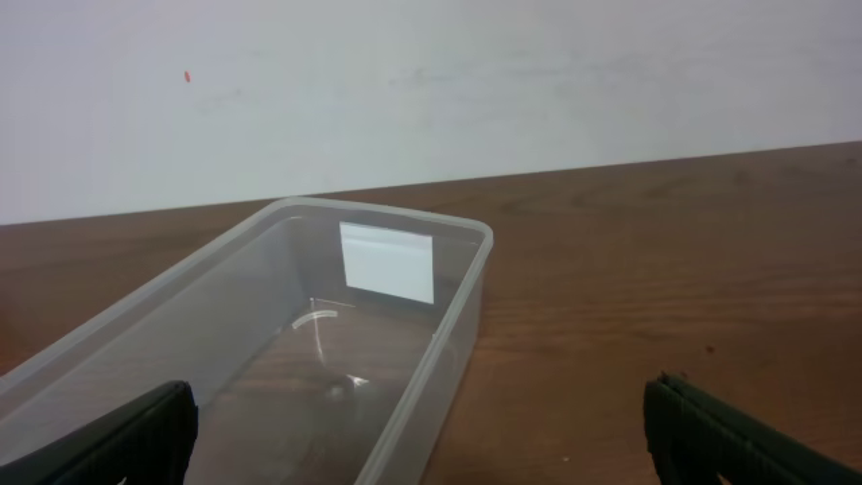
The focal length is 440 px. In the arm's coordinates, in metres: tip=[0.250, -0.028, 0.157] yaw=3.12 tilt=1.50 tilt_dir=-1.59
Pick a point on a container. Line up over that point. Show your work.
Container: at (310, 321)
Going straight down, the gripper lands: below the image
Gap right in the image ≈ -0.113 m
Gap up in the image ≈ 0.225 m
Image right, in the arm's axes = (cos(yaw), sin(yaw)) = (cos(3.12), sin(3.12)) = (-1.000, 0.022)
Image up, in the arm's axes = (-sin(yaw), cos(yaw)) = (-0.022, -1.000)
Move = gap right * image right + gap up * image up = -0.113 * (-1.000, 0.022) + 0.225 * (-0.022, -1.000) = (0.108, -0.227) m
Target = tip + move = (0.250, -0.028) + (0.108, -0.227) = (0.358, -0.255) m
Length of the move = sqrt(0.108^2 + (-0.227)^2) = 0.251 m
Lined up already (within 0.02 m)? 0.251 >= 0.02, so no
